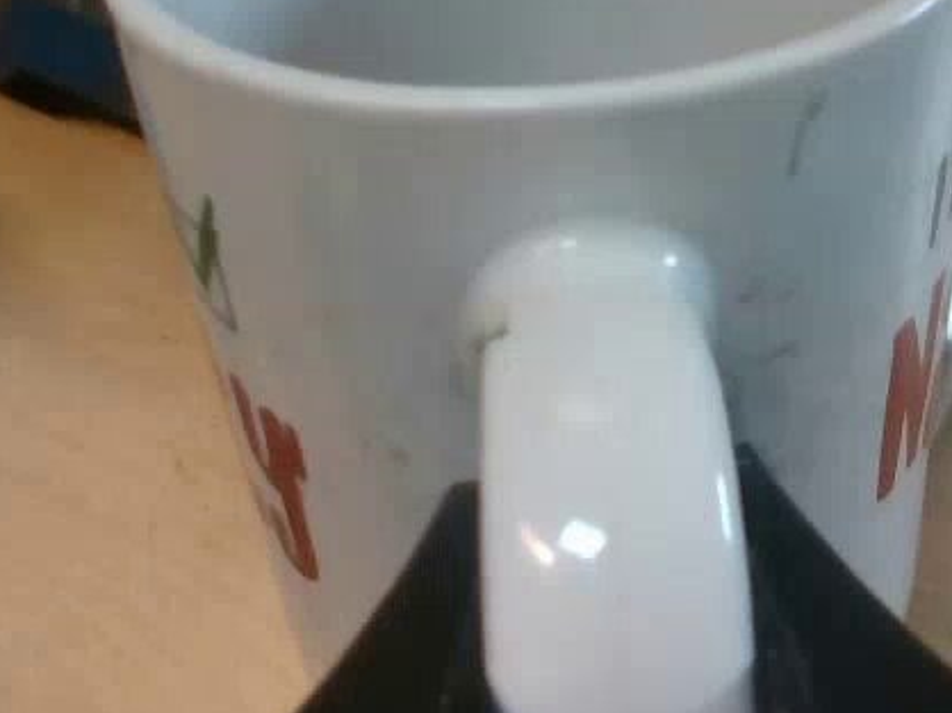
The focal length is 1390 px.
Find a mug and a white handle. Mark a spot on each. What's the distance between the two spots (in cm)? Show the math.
Mug: at (520, 194), depth ≈ 10.4 cm
White handle: at (616, 582), depth ≈ 8.3 cm
Difference in the image plane ≈ 2.5 cm
Depth difference = 10.4 - 8.3 = 2.1 cm
Distance = sqrt(difference in the image plane^2 + depth difference^2) = sqrt(2.5^2 + 2.1^2) = 3.3 cm
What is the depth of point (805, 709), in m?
0.075
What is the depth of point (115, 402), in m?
0.325
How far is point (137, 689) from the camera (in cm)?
28.7
